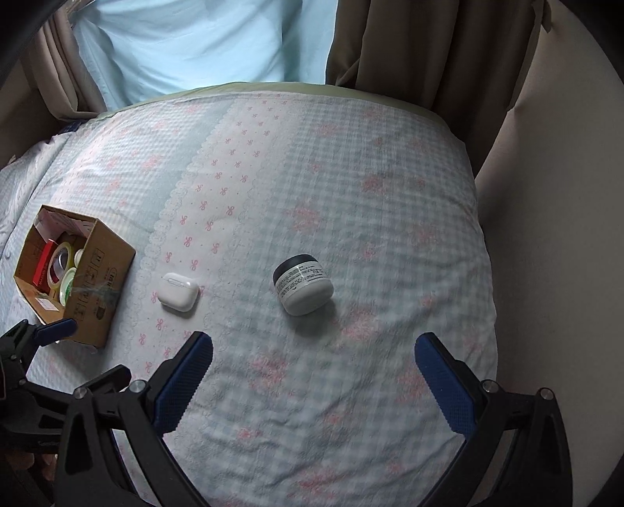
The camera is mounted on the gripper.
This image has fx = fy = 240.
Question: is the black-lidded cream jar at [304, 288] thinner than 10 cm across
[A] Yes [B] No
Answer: [A] Yes

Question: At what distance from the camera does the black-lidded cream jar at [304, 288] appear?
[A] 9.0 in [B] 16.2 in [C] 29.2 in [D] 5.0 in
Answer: [A] 9.0 in

